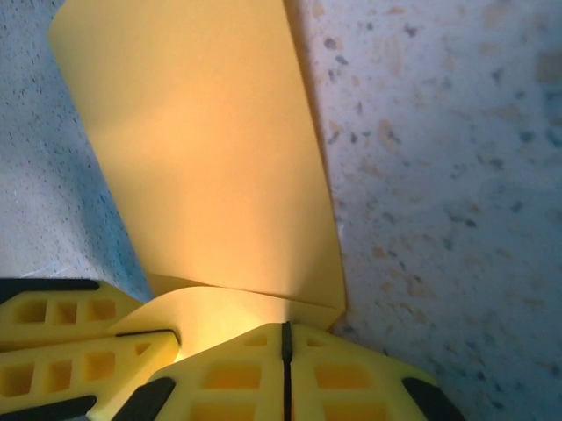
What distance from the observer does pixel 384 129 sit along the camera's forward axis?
6.1 cm

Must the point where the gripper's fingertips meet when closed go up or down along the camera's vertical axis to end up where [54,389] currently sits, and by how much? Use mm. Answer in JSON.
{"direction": "down", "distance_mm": 22}

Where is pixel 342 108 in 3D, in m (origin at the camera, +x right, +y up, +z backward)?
(0.011, 0.020, -0.065)

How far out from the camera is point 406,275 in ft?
0.220

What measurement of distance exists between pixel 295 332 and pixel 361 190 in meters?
0.038

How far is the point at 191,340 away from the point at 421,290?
9.9cm

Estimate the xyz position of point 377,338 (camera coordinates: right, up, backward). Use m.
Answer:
(0.021, -0.028, -0.076)

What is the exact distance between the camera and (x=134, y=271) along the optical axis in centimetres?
15.8

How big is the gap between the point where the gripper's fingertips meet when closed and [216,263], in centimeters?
3.3

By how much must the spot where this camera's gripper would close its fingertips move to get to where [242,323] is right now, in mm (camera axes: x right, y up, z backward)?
(-14, 0, -15)

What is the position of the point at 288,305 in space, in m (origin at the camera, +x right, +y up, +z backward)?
(0.002, -0.024, -0.091)

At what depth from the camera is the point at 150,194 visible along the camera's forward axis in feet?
0.404

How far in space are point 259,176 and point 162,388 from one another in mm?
49

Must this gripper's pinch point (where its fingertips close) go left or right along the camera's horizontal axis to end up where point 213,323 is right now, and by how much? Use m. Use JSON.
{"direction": "left", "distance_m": 0.025}

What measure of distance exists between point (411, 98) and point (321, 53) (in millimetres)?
20

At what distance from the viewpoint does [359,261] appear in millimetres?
73

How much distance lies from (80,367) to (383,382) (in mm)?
104

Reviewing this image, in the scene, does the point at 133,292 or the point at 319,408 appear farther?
the point at 133,292

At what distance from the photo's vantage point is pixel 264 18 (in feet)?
0.227

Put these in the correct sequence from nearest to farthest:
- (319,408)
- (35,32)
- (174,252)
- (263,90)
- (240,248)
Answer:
(319,408)
(263,90)
(240,248)
(174,252)
(35,32)

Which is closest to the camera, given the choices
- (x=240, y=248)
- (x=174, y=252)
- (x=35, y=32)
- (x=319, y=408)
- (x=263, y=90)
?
(x=319, y=408)

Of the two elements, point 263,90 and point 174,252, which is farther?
point 174,252

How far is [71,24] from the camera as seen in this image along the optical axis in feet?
0.402

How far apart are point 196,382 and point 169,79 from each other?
7.7 cm

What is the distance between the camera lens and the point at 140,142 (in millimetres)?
117

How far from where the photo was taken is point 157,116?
0.104m

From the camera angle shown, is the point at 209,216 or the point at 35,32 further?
the point at 35,32
